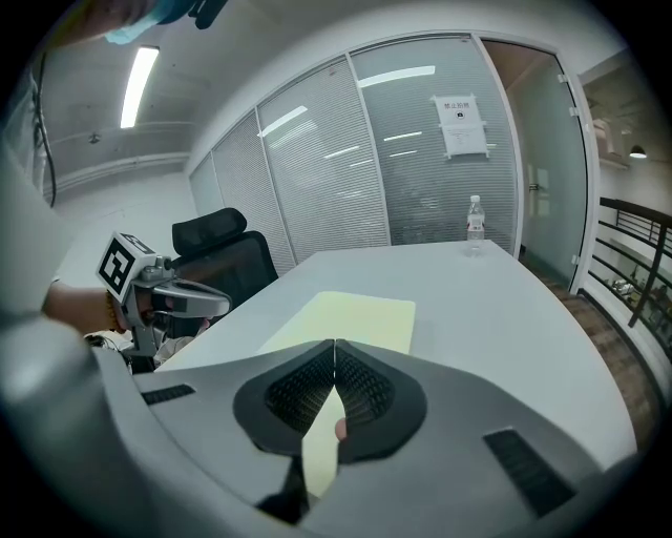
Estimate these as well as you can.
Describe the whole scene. A grey gripper with black textured fingers points across a white table with a pale yellow sheet lying on it. A clear bottle stands toward the far end, and a black office chair is on the left beside a hand-held device with a black-and-white marker. Behind the table are glass partitions with blinds, an open door and a dark railing on the right.
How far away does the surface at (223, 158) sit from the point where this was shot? That's 167.1 cm.
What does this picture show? It shows a wide-angle view from a gripper over a white table in an office, with a pale yellow sheet in front of it and glass partitions behind.
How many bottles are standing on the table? There is one bottle on the table.
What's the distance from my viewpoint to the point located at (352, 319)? I'd say 29.4 cm.
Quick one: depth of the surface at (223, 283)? The camera is 60.8 cm from the surface at (223, 283).
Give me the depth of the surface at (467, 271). 43.7 cm, roughly.
